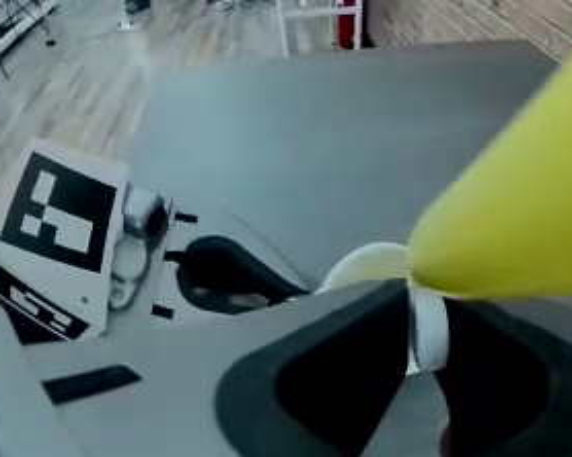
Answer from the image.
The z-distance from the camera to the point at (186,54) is 2052 millimeters.
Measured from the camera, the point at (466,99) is 386 millimeters away.
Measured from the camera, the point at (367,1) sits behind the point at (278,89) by 1071 millimeters.
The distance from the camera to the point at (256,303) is 262 millimeters.
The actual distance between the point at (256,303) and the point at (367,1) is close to 1965 millimeters.
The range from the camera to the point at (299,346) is 82 millimeters.
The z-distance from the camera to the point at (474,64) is 433 millimeters.
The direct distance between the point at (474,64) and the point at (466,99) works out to 127 millimeters.
